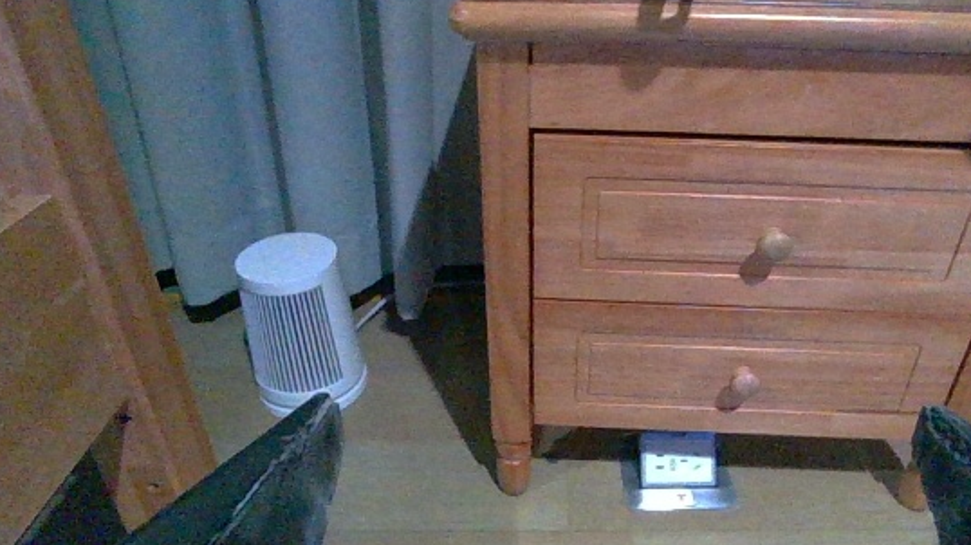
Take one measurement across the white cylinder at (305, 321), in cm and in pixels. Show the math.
Actual size ~ 11.3 cm
Endpoints: (248, 333), (350, 313)
Apparent size = sqrt((350 - 248)**2 + (333 - 313)**2) = 104 px
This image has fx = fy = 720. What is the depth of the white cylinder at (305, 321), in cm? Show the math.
Distance from the camera = focal length * actual size / apparent size = 720 * 11.3 / 104 = 78.2 cm
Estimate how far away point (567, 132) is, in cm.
53.7
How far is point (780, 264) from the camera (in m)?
0.58
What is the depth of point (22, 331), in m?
0.39
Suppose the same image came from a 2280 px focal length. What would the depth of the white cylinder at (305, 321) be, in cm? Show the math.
Distance from the camera = focal length * actual size / apparent size = 2280 * 11.3 / 104 = 247.7 cm
